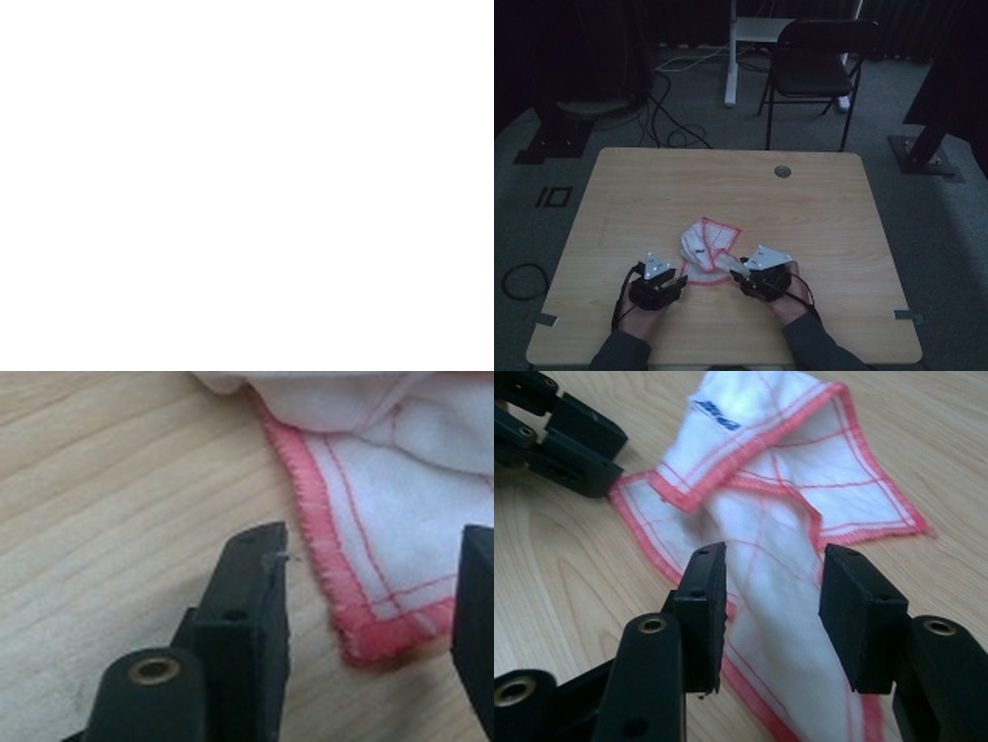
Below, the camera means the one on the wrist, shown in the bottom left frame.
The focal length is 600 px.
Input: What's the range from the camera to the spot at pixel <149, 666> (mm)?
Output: 71 mm
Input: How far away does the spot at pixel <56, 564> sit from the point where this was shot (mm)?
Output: 122 mm
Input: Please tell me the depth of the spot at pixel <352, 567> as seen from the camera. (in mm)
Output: 120 mm
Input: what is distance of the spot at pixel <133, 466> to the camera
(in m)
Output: 0.135 m
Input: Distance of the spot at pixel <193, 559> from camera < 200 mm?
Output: yep
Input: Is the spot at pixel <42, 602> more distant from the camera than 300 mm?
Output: nope
